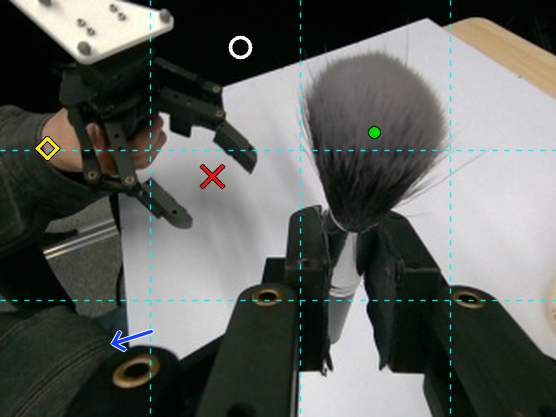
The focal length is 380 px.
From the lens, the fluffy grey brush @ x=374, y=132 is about 68 millimetres away.
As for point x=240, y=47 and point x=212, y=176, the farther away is point x=240, y=47.
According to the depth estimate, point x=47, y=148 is 319 millimetres from the camera.
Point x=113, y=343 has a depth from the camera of 371 millimetres.
